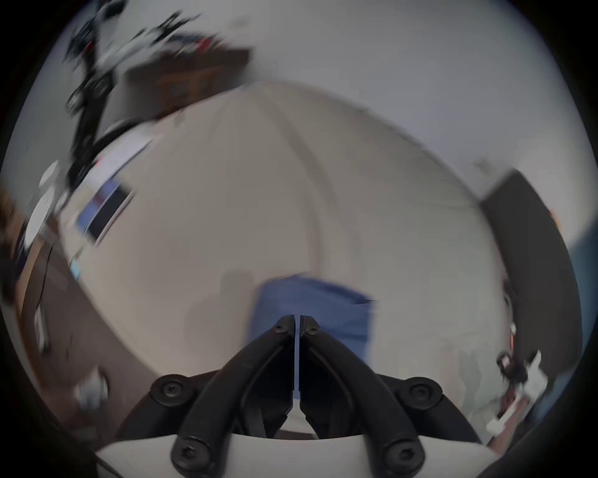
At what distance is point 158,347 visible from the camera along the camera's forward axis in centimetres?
18.1

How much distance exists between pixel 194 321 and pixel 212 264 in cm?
9.9

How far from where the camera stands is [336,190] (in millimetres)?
449

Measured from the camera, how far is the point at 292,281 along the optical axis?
29.8cm

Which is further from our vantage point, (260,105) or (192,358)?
(260,105)

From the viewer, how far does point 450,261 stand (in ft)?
1.58

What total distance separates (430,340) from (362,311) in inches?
9.32

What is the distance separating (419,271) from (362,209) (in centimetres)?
23.3

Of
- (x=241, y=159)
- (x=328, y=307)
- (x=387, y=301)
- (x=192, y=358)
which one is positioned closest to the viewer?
(x=192, y=358)

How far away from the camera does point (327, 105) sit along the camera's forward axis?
81.2cm

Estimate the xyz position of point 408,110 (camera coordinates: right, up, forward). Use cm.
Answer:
(73.3, 87.2, 83.2)

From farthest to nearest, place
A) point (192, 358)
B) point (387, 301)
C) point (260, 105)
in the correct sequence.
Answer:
point (260, 105)
point (387, 301)
point (192, 358)

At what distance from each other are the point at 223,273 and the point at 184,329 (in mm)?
113

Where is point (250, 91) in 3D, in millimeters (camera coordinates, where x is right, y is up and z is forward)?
(-247, 750, 671)

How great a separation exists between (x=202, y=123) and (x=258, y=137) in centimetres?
21.6

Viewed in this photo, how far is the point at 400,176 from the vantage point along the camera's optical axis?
62.4 cm

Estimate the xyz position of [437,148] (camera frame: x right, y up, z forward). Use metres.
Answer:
(1.006, 0.669, 0.921)

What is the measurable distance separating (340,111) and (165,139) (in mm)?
882

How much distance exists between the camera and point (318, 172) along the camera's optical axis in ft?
1.51

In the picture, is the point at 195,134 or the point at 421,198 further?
the point at 421,198

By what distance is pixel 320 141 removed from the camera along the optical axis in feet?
1.82

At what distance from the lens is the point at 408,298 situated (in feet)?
1.17

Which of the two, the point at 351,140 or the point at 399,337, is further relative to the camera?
the point at 351,140
